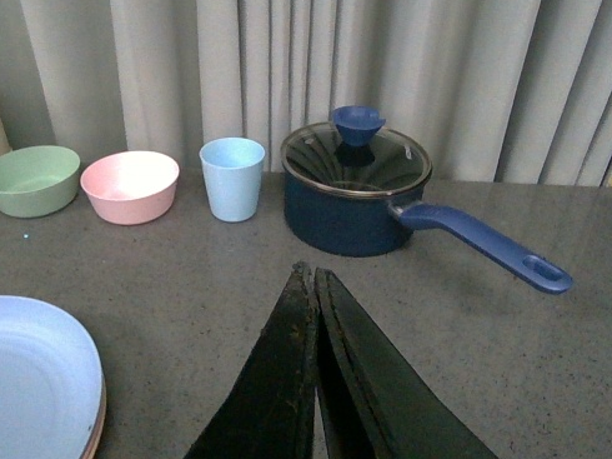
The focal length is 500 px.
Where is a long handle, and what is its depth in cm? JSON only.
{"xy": [483, 243], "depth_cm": 40.5}
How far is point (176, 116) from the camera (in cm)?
68.0
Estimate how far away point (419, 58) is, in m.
0.61
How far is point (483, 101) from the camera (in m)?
0.63
